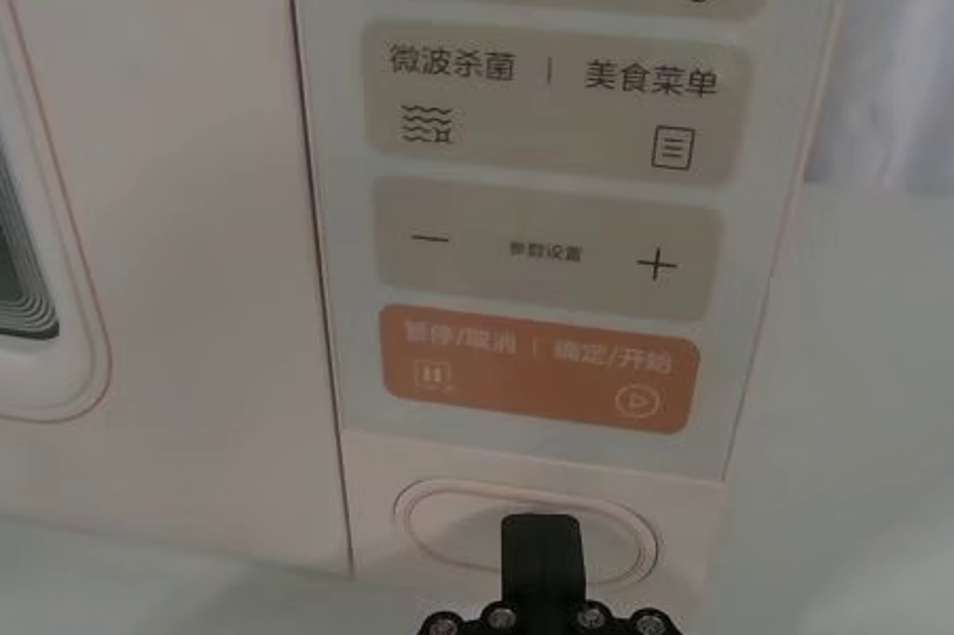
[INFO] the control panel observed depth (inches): 5
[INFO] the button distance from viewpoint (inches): 7
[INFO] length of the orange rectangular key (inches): 2
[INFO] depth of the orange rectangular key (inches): 6
